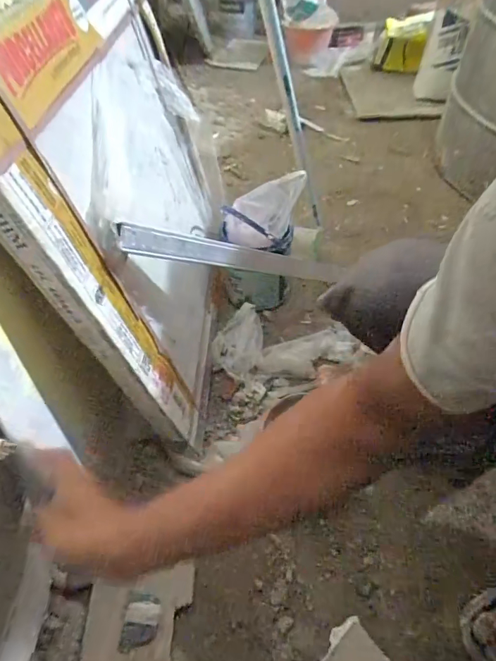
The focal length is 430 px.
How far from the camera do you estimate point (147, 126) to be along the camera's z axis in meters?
0.683

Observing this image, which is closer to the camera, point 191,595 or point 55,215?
point 55,215

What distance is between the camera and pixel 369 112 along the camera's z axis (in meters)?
1.644

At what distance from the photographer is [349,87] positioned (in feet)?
5.459

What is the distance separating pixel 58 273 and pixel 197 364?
425mm

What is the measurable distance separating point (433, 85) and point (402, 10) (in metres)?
0.942

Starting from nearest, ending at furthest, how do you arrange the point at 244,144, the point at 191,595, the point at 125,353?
1. the point at 125,353
2. the point at 191,595
3. the point at 244,144

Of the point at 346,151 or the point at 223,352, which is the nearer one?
the point at 223,352

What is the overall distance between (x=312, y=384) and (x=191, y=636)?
44.3cm

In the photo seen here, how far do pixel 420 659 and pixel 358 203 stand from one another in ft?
3.354

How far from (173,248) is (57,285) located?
16.2 centimetres

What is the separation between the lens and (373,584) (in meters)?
0.621

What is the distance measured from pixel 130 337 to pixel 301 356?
43.0cm

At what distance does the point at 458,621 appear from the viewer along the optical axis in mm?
582

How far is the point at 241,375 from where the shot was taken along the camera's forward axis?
0.832 m

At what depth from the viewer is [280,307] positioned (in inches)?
38.22

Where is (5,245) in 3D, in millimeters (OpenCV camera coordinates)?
(-221, -78, 390)

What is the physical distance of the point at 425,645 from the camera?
1.854ft

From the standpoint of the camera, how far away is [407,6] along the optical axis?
2.206m

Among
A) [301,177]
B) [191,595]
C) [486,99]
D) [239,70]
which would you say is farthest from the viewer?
[239,70]

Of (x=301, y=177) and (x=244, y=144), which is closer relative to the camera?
(x=301, y=177)

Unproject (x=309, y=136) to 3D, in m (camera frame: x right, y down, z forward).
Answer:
(0.206, -0.649, 1.427)

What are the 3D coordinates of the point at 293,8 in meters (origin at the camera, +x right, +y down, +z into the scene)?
(0.174, -1.233, 1.636)
